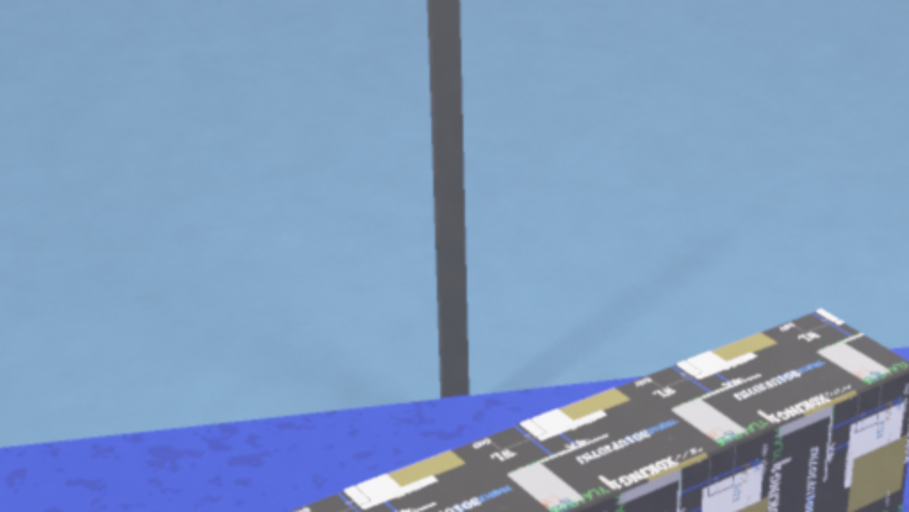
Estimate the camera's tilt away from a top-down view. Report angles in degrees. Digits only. 63
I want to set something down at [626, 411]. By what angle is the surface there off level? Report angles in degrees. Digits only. 0
